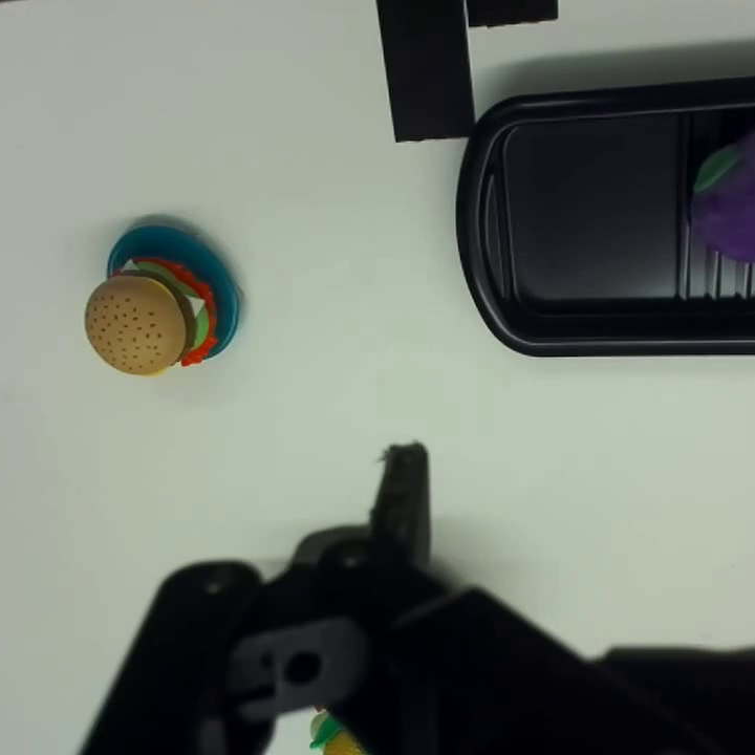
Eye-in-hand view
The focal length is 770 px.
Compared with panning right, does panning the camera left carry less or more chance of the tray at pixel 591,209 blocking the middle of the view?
less
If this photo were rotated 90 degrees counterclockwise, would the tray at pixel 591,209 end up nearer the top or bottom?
top
